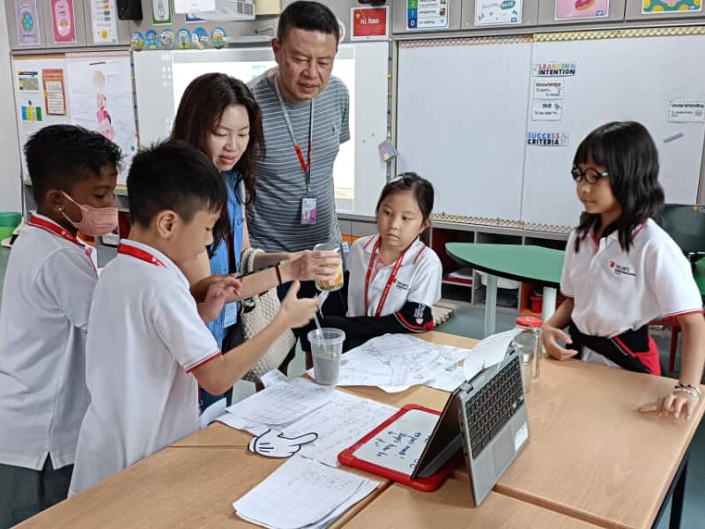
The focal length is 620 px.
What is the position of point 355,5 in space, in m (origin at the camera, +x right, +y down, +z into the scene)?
(0.02, -1.85, 4.46)

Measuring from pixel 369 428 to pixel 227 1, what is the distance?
4049 millimetres

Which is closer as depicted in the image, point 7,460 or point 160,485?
point 160,485

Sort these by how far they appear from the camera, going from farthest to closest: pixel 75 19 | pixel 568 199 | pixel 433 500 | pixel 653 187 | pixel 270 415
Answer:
pixel 75 19, pixel 568 199, pixel 653 187, pixel 270 415, pixel 433 500

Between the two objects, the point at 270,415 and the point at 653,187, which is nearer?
the point at 270,415

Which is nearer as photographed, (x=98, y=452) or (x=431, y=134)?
(x=98, y=452)

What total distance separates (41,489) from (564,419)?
1199mm

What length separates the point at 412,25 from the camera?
4.25 m

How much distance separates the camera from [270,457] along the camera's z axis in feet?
3.99

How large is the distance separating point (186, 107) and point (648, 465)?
1.37m

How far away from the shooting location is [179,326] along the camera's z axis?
1.21 meters

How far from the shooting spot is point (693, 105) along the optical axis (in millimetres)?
3564

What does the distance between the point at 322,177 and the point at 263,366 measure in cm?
73

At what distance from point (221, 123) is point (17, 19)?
6.05 m

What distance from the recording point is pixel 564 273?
1873 millimetres

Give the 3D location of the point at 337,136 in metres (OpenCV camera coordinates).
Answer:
(-0.06, -0.49, 2.38)

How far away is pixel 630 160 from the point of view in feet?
5.28

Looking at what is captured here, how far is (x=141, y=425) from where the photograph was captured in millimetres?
1251

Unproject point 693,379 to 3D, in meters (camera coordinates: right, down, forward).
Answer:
(0.81, 0.27, 1.49)

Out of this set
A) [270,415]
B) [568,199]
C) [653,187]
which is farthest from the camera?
[568,199]

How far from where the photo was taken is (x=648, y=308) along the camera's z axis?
166 centimetres

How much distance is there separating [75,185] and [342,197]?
3.45 m

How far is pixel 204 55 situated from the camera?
202 inches
